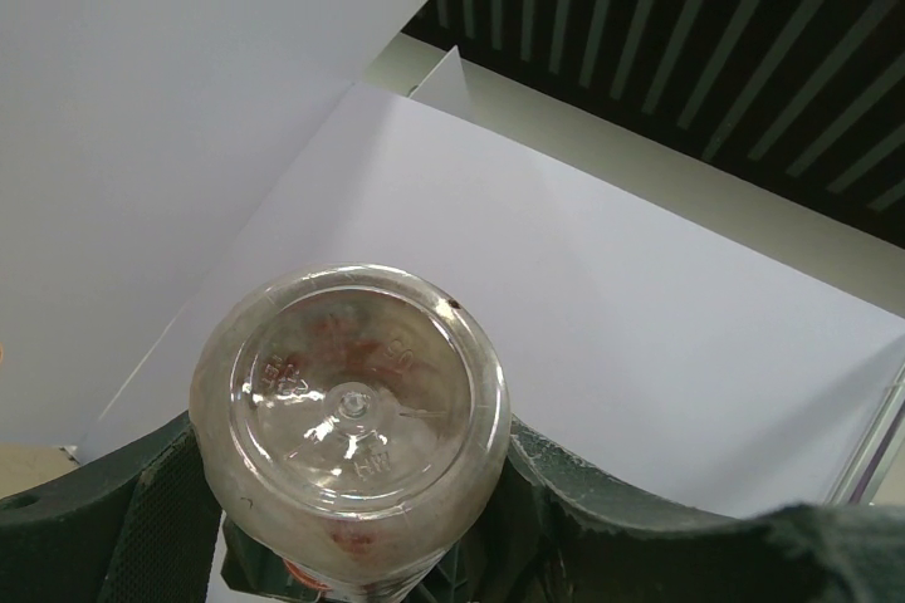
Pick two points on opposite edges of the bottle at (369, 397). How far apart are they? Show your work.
Physical span ~ 5.4 cm
Opposite edges: (246, 532), (457, 302)
Span in the image = sqrt((457 - 246)**2 + (532 - 302)**2) = 312 px
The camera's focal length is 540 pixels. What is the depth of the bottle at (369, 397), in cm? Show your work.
Distance from the camera = focal length * physical span / span in the image = 540 * 5.4 / 312 = 9.3 cm
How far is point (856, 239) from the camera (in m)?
2.153
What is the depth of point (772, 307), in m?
0.782
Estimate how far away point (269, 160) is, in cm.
102.6
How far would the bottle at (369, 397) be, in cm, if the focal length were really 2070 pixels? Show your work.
Distance from the camera = focal length * physical span / span in the image = 2070 * 5.4 / 312 = 35.8 cm
